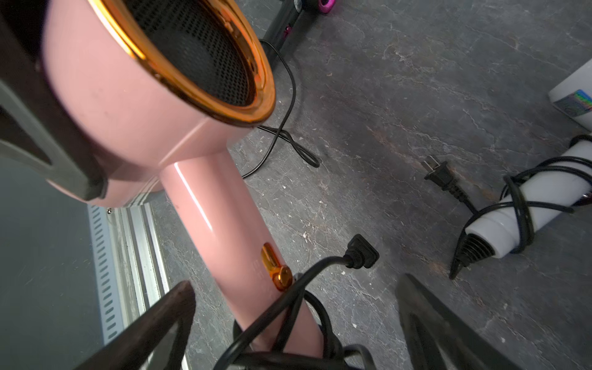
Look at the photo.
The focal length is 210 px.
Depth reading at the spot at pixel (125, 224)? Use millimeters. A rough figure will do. 367
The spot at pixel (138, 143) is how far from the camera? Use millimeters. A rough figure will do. 71
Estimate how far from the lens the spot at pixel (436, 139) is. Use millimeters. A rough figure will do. 270
